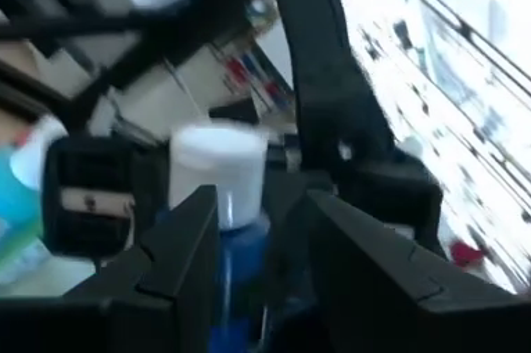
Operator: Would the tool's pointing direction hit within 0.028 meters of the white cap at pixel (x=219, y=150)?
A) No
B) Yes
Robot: B) Yes
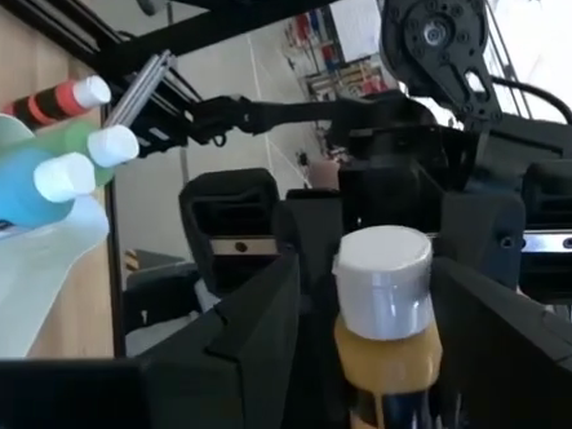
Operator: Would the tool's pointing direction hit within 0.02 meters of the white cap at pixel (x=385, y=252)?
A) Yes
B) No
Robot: A) Yes
